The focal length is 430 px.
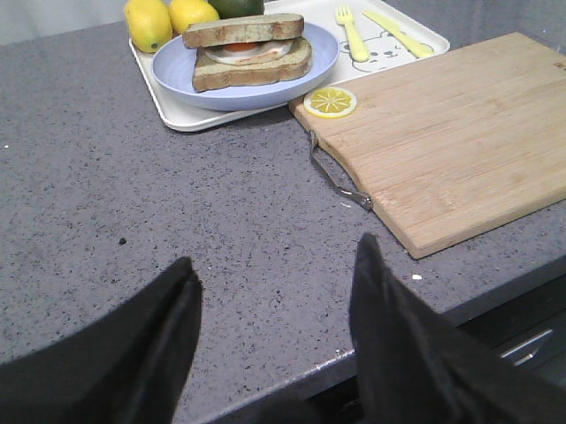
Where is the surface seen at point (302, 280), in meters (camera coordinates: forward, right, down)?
(0.331, 0.014, 0.067)

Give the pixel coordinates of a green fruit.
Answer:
[234, 8]

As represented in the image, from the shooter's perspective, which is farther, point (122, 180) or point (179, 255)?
point (122, 180)

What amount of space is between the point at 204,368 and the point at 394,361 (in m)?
0.224

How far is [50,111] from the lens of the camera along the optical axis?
0.520 meters

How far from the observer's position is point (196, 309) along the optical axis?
0.109 metres

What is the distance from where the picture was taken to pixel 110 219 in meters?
0.388

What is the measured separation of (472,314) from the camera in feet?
1.085

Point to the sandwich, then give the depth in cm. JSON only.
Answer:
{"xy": [252, 64], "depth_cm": 50.3}

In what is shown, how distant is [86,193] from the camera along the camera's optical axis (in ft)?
1.362

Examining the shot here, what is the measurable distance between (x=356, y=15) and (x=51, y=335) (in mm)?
584

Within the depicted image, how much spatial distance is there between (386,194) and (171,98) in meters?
0.295

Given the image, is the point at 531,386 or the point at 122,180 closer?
the point at 531,386

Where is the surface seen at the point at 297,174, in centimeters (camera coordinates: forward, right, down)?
(41.7, 1.3, -1.7)

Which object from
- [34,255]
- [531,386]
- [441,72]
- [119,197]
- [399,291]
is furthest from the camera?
[441,72]

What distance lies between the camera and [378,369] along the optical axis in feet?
0.326

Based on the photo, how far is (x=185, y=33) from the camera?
48.1cm

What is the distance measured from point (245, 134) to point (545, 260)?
299mm

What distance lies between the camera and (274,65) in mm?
499

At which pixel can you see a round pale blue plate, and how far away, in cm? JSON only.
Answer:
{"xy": [177, 76], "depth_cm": 53.1}

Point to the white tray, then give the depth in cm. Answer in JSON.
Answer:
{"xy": [388, 55], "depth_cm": 57.3}
